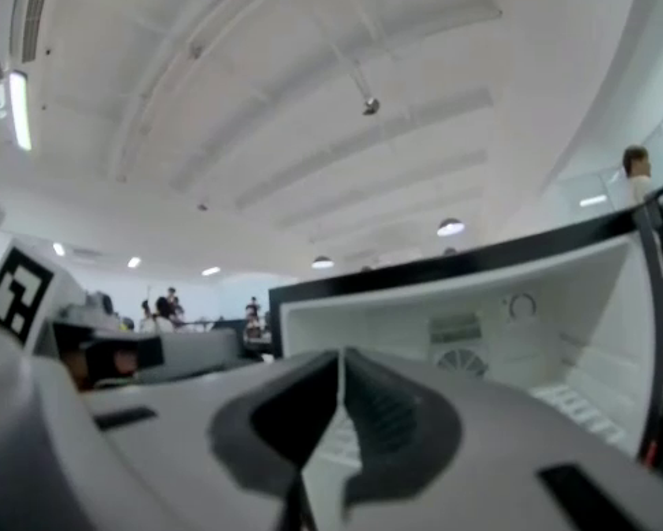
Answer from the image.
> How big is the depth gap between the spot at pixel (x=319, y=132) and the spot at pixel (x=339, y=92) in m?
0.53
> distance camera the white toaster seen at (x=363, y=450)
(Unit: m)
not in view
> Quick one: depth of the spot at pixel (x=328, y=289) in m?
0.21
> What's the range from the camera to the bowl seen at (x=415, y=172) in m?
no bowl visible
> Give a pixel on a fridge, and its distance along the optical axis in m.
(x=513, y=318), 0.27 m
